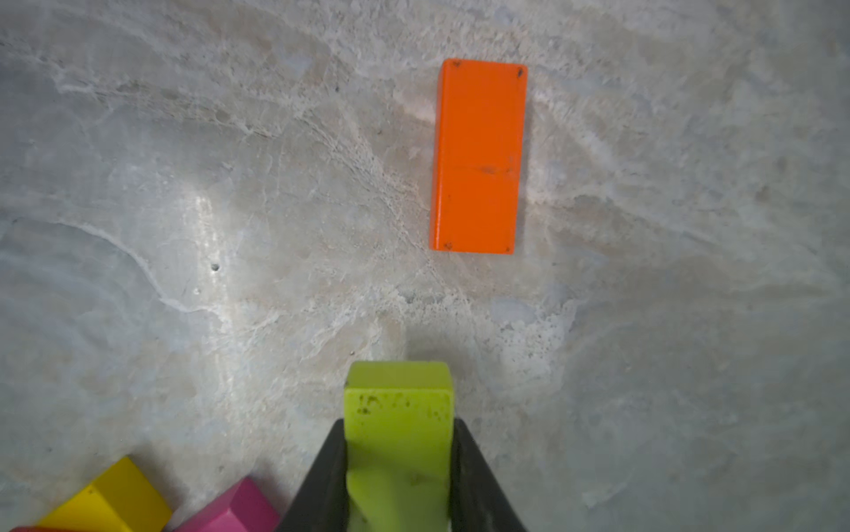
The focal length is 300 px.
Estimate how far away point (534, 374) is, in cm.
12.7
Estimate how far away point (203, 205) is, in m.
0.114
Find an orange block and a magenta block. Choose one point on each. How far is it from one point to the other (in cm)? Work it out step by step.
Orange block: pixel (482, 89), depth ~ 10.2 cm
Magenta block: pixel (240, 510), depth ~ 11.2 cm
Gap across the image ~ 16.8 cm
Depth gap = 11.2 - 10.2 = 1.0 cm
Distance = sqrt(gap across the image**2 + depth gap**2) = sqrt(16.8**2 + 1.0**2) = 16.8 cm
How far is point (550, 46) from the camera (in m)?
0.117
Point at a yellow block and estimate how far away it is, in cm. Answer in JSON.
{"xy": [119, 503], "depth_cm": 10.9}
